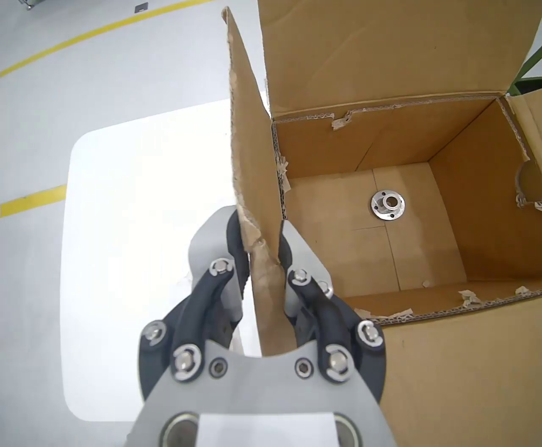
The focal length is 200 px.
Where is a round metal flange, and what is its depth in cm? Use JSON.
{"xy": [386, 204], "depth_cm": 32.9}
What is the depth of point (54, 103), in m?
1.284
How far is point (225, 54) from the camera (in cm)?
130.0
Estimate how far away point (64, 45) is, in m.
1.443
